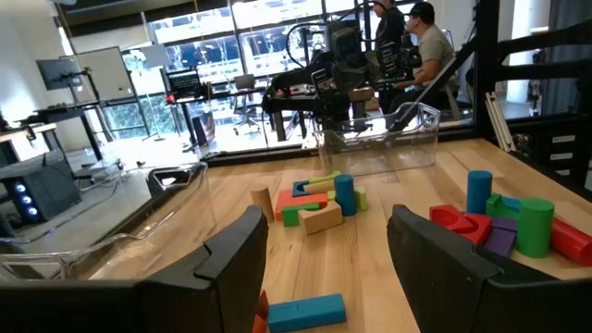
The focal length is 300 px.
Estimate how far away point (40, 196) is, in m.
2.575
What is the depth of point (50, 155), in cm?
278.5
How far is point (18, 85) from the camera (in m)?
3.118
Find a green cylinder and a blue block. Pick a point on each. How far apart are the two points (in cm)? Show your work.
Green cylinder: pixel (537, 209), depth ≈ 29.9 cm
Blue block: pixel (319, 311), depth ≈ 27.5 cm
Offset in the image plane ≈ 24.0 cm
Depth offset = 29.9 − 27.5 = 2.4 cm
Distance = √(offset in the image plane² + depth offset²) = √(24.0² + 2.4²) = 24.1 cm
